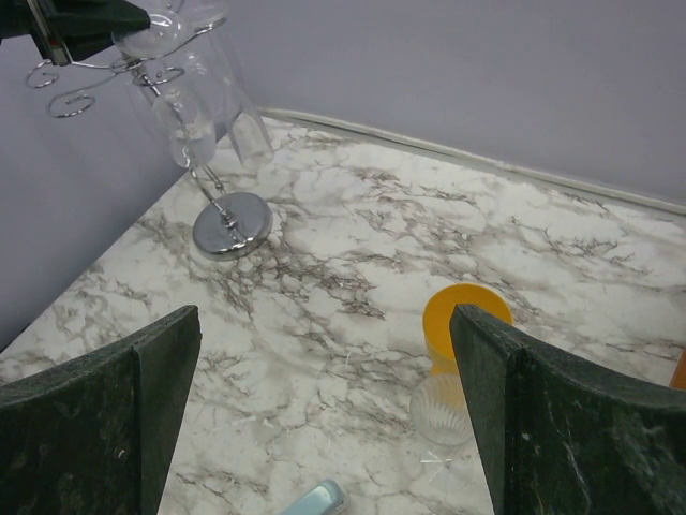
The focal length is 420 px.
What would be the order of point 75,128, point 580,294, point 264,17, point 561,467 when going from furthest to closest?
point 264,17 > point 75,128 > point 580,294 > point 561,467

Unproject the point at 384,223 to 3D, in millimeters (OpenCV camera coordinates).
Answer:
(65, -59, 700)

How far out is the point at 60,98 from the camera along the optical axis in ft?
2.246

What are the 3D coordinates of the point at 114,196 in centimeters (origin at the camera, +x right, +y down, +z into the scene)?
(-45.3, -12.3, 82.2)

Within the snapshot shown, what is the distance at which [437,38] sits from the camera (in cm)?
63.5

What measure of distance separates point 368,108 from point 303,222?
275 mm

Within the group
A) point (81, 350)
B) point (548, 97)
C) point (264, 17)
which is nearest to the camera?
point (548, 97)

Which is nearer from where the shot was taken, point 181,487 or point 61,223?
point 181,487

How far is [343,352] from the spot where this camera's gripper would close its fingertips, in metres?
0.444

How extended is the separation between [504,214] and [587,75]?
0.217 m

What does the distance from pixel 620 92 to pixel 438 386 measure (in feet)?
1.598

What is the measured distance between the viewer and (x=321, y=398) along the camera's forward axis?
54.8cm

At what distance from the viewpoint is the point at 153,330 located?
11.6 centimetres

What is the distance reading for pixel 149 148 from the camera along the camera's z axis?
2.791 feet

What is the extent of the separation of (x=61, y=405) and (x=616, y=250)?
0.674m

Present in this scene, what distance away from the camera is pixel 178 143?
51.3cm

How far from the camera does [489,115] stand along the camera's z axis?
0.688m

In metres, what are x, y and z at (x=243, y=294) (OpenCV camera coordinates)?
(-0.161, 0.055, 0.670)

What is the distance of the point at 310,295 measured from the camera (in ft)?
2.117

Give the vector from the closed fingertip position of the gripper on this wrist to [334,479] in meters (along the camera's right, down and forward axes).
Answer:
(-0.005, 0.237, 0.339)

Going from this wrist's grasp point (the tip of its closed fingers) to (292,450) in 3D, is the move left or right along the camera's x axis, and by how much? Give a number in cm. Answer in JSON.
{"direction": "left", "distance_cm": 5.8}

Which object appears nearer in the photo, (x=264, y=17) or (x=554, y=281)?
(x=554, y=281)

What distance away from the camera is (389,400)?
0.529 metres

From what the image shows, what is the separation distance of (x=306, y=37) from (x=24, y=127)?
0.493 metres

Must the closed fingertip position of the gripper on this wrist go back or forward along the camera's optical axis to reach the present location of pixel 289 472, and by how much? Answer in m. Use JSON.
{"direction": "forward", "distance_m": 0.354}

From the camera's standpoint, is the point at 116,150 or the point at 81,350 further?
the point at 116,150

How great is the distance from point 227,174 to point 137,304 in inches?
12.27
